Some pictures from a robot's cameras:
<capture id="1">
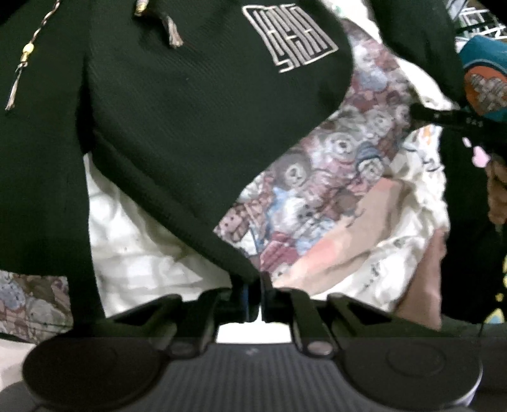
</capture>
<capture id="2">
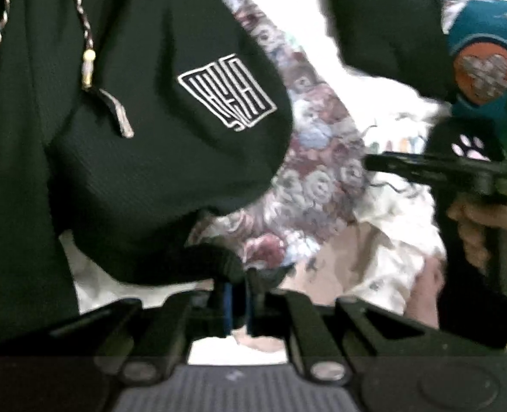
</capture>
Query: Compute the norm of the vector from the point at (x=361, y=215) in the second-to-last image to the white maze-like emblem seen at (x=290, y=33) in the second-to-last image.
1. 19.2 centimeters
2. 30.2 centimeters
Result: 1
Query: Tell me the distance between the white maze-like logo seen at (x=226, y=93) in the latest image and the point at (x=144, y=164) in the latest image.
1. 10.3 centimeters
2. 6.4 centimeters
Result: 1
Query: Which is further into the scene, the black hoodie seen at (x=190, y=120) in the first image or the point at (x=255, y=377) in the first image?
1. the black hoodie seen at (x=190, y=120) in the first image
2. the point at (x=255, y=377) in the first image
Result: 1
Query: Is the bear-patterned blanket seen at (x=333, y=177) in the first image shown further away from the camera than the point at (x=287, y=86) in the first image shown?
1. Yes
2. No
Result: 1
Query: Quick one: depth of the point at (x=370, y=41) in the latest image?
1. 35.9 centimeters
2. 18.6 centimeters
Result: 1
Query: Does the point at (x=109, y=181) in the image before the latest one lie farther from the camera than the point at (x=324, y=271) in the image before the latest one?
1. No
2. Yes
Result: 1
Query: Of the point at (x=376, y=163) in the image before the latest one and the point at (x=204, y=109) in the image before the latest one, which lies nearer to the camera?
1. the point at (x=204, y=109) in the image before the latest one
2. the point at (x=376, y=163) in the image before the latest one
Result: 1
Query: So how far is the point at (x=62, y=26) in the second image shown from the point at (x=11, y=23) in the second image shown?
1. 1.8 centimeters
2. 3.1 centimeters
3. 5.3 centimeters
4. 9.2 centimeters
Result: 3
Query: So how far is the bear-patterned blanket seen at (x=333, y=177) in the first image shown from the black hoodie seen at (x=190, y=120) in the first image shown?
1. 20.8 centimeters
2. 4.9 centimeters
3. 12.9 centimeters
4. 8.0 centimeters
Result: 3
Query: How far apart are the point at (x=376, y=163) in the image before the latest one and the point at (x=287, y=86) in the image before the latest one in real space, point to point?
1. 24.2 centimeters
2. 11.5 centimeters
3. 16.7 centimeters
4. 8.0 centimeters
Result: 2
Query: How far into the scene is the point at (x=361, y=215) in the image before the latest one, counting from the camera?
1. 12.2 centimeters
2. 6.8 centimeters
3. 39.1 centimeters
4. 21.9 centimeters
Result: 4
